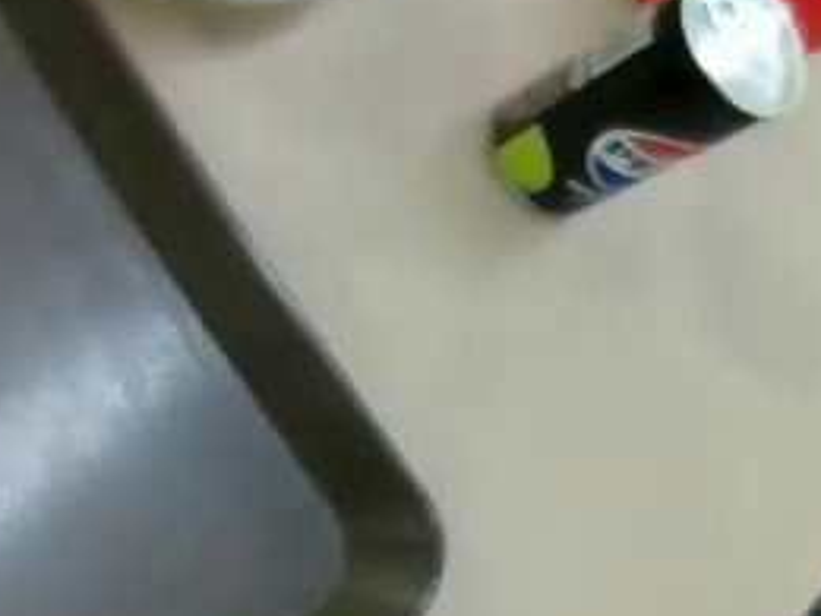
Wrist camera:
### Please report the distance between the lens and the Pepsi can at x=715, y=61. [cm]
The z-distance from the camera to the Pepsi can at x=715, y=61 is 33.5 cm.

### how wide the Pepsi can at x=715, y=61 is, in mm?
Edge to edge, the Pepsi can at x=715, y=61 spans 46 mm.

